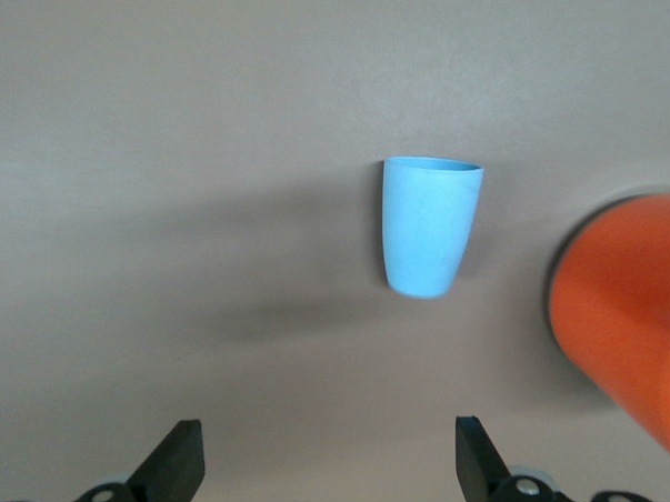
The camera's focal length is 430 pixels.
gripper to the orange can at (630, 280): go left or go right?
right

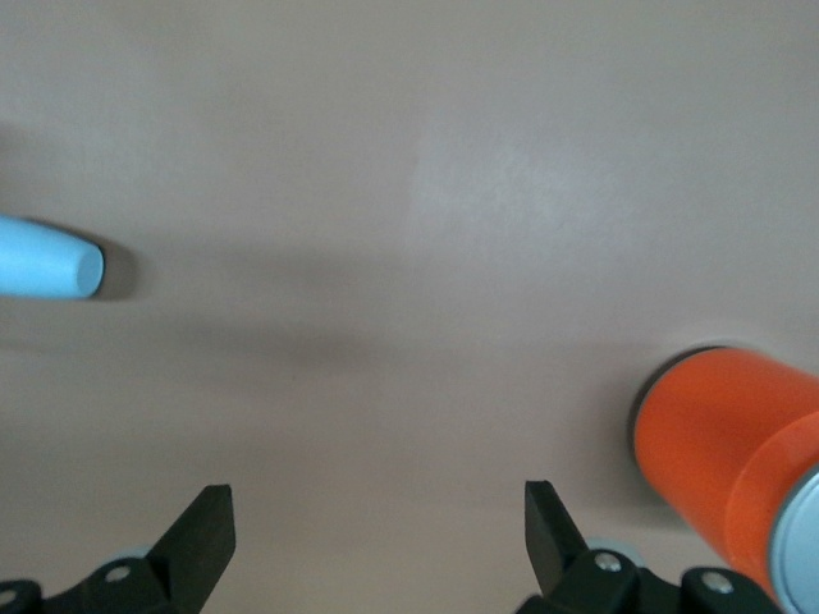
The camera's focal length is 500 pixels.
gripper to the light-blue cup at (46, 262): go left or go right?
left

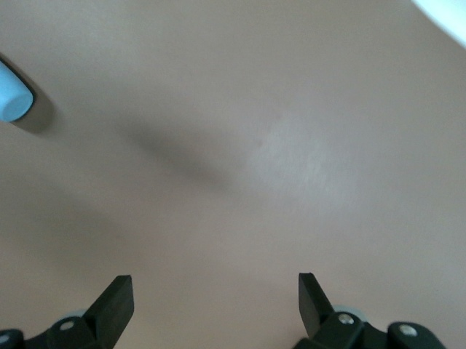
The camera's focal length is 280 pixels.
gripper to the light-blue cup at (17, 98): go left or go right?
left

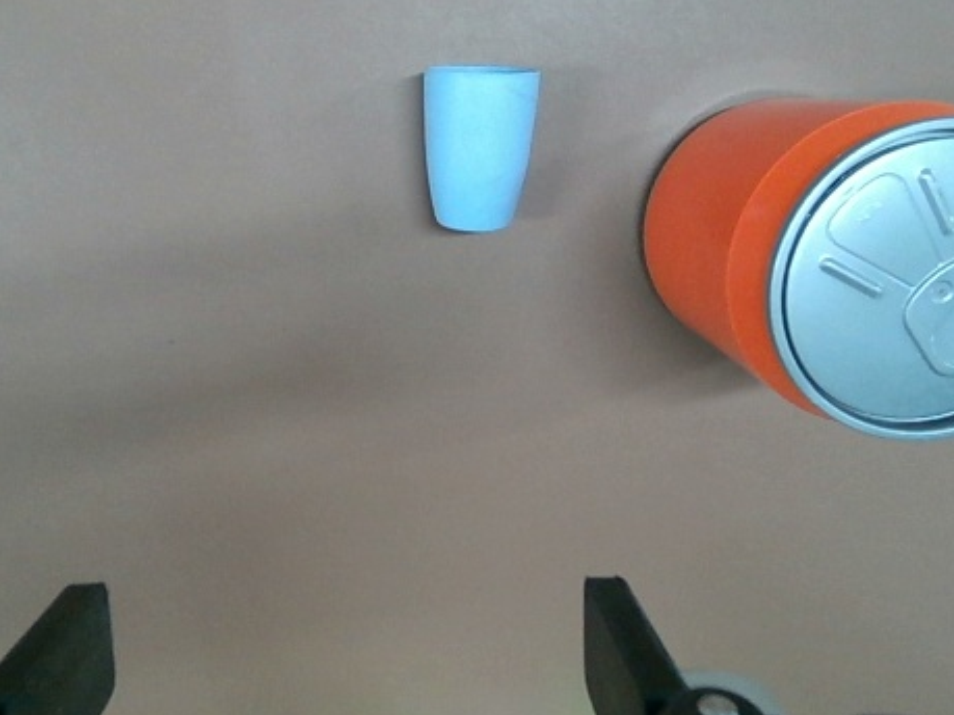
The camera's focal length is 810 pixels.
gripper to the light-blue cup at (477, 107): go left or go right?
right

